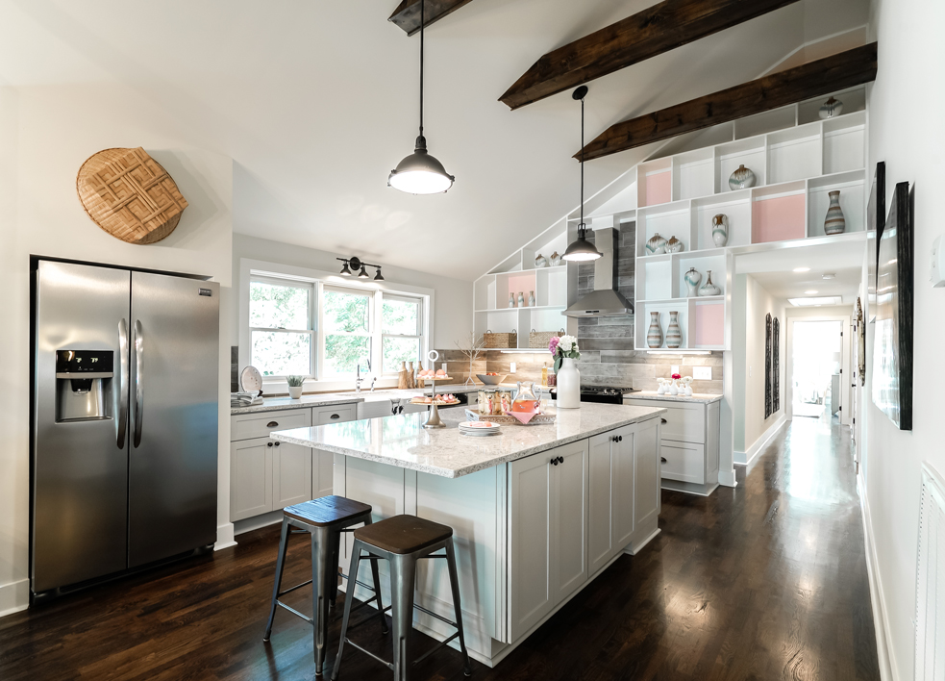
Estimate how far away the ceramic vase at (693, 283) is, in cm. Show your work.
Endpoints: (695, 268), (687, 296)
Real span ≈ 30.1 cm
Apparent span = √((695 - 687)² + (296 - 268)²) = 29 px
Focal length ≈ 490 px
Distance = focal length × real span / apparent span = 490 × 30.1 / 29 = 508.6 cm
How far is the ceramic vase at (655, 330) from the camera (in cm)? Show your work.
Endpoints: (654, 311), (654, 348)
Real span ≈ 40.1 cm
Apparent span = 348 - 311 = 37 px
Distance = focal length × real span / apparent span = 490 × 40.1 / 37 = 531.1 cm
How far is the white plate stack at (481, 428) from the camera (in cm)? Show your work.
Endpoints: (458, 427), (500, 427)
Real span ≈ 21.0 cm
Apparent span = 500 - 458 = 42 px
Distance = focal length × real span / apparent span = 490 × 21.0 / 42 = 245.0 cm
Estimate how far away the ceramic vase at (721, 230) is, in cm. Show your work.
Endpoints: (720, 213), (719, 247)
Real span ≈ 33.5 cm
Apparent span = √((720 - 719)² + (247 - 213)²) = 34 px
Distance = focal length × real span / apparent span = 490 × 33.5 / 34 = 482.8 cm
